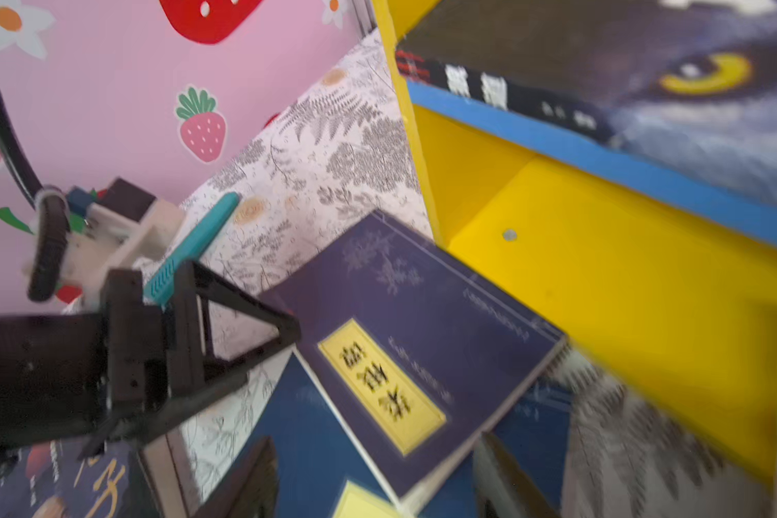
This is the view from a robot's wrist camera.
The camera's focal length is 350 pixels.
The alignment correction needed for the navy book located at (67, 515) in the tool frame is 210 mm to the left and 170 mm down.
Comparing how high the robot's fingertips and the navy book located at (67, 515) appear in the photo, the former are higher.
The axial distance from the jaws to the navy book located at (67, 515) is 79 mm.
